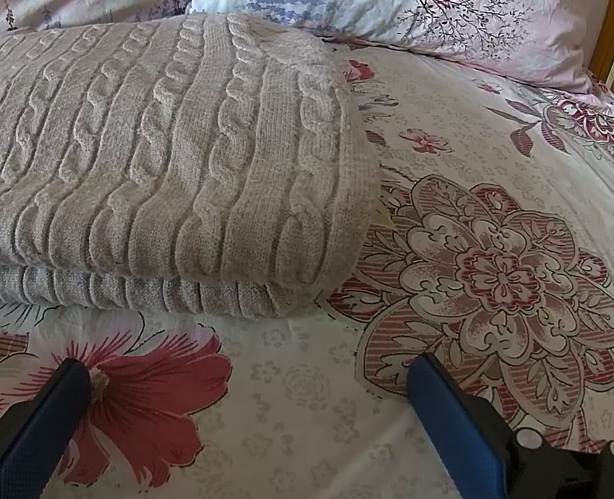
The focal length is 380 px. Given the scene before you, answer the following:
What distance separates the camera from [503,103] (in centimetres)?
26.8

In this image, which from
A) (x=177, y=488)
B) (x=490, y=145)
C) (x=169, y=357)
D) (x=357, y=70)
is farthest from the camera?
(x=357, y=70)

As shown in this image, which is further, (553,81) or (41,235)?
(553,81)

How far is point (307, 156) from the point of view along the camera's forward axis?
0.116m

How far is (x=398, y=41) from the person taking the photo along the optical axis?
0.286m

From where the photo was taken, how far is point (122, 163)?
0.117m

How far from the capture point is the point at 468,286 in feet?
0.472

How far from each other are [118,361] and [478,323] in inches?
5.07

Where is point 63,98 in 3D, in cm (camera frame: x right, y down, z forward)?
(-9.8, -6.3, 12.5)

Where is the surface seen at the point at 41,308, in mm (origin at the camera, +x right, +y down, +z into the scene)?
(-97, 22, 115)

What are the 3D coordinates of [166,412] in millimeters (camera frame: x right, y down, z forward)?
(-40, 48, 100)

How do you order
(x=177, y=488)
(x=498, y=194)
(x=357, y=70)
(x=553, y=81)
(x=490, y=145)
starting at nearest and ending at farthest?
(x=177, y=488) < (x=498, y=194) < (x=490, y=145) < (x=357, y=70) < (x=553, y=81)

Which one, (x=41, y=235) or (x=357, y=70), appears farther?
(x=357, y=70)

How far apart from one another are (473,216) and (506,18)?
21.7 cm

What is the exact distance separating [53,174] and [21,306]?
5.3cm

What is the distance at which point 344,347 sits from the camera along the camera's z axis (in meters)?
0.121

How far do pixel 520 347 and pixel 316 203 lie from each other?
98 mm

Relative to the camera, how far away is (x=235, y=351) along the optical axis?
0.379 ft

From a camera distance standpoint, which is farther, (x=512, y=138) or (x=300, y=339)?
(x=512, y=138)

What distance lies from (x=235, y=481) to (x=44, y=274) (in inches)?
3.60

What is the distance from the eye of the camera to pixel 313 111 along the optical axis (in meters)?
0.127

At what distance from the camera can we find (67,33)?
0.164 metres

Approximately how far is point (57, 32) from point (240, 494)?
0.251 m
